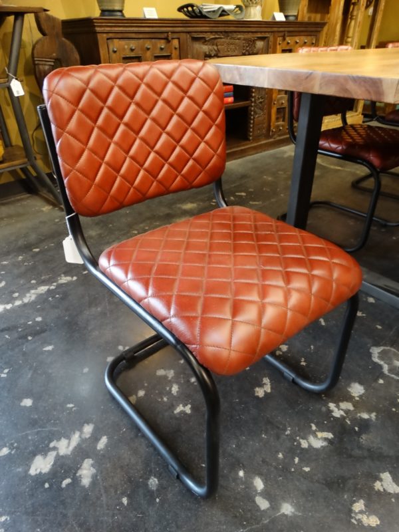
### What distance separates the quilted leather backrest at <135, 131> from the camera, in metres?
It's about 1.06 m away.

### Which of the two, the quilted leather seat cushion at <233, 282> or the carved wooden sideboard, is further from the camera?
That would be the carved wooden sideboard.

### How far is the surface at <323, 304> from me, looking through this camera, in metres?
I'd say 0.92 m.

### Tell me if the surface at <272, 396> is beyond 2 m from the camera. Write 1 for yes and 0 for no.
0

### Quick one: depth of the surface at <32, 186>, in metres?
Roughly 2.71 m.

### How far does the surface at <229, 422> lie from the point of view of this shot, in metres?
Close to 1.21 m.

### Estimate, in the real 3D scene, the distance from the surface at <323, 304> to the carved wooden sideboard at <204, 42>. (in metres)
Best guess: 2.27 m.

### Estimate how far the quilted leather backrest at <135, 131> lies from the quilted leather seat cushion at <233, 282> in the physical scene. (in metres)
About 0.42 m, straight-line.

